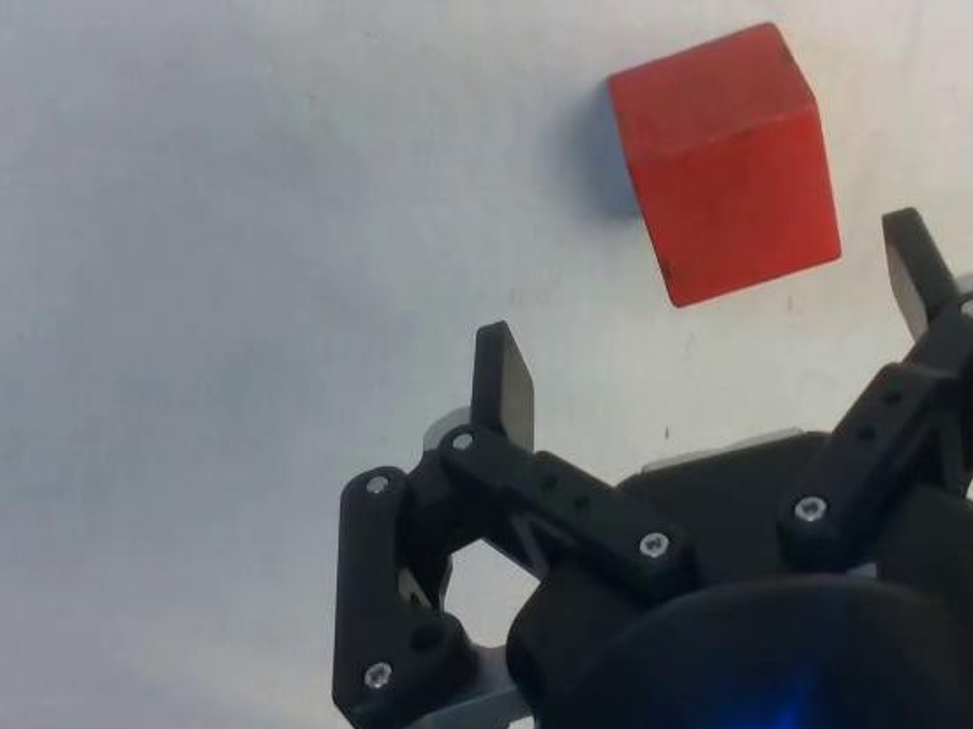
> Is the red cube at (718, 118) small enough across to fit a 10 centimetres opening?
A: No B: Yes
B
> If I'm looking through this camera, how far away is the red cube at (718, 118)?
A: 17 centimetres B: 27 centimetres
B
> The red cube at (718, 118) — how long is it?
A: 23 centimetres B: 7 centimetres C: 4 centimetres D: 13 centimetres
B
